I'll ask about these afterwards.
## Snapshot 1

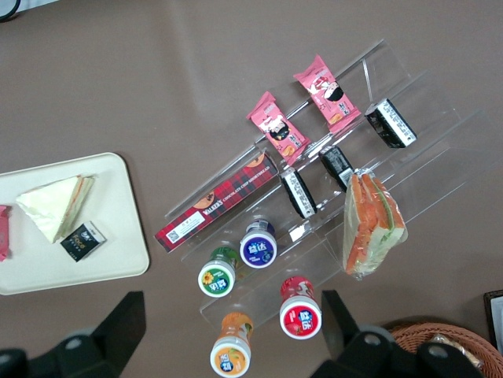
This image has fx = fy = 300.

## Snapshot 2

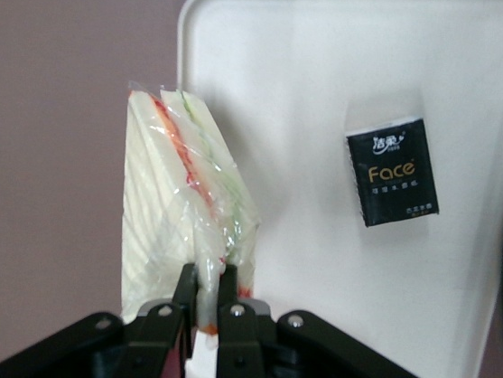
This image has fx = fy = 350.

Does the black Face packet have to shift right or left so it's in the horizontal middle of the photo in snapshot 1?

right

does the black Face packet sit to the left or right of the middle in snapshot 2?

right

